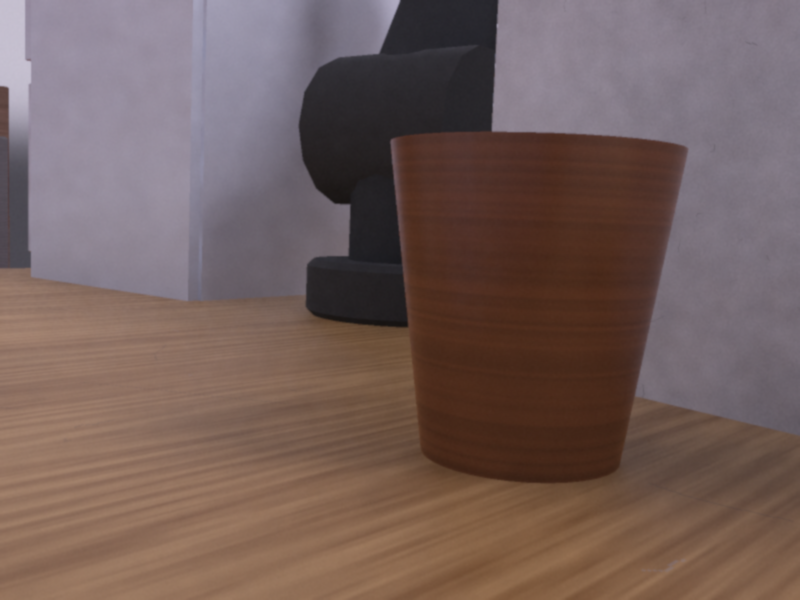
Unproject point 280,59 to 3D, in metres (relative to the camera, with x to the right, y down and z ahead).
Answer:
(-0.087, -0.175, 0.629)

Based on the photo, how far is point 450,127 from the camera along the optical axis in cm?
48.2

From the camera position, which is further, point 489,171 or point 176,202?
point 176,202

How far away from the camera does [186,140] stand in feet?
1.910

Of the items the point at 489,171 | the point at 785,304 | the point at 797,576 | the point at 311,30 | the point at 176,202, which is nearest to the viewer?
the point at 797,576

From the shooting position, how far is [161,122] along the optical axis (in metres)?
0.599

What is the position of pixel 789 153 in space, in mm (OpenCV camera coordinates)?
(123, -46, 272)

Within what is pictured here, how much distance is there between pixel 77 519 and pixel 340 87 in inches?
15.27

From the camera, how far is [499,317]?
0.666 feet

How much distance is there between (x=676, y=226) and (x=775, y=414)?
0.073 meters

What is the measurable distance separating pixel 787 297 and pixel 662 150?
0.333ft

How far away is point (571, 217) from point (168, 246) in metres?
0.453

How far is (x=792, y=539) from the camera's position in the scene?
18.0 centimetres

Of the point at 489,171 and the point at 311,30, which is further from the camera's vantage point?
the point at 311,30

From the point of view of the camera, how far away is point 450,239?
0.206m

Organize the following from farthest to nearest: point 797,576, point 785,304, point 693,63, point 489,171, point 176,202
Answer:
point 176,202 → point 693,63 → point 785,304 → point 489,171 → point 797,576

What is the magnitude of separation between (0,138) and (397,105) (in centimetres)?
159.2

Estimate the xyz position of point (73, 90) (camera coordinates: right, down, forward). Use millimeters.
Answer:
(-254, -163, 670)

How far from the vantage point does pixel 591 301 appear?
0.202m

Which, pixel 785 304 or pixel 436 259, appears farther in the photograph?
pixel 785 304

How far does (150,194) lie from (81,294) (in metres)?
0.085

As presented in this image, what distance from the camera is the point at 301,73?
646 mm

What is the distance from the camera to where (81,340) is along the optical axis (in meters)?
0.402
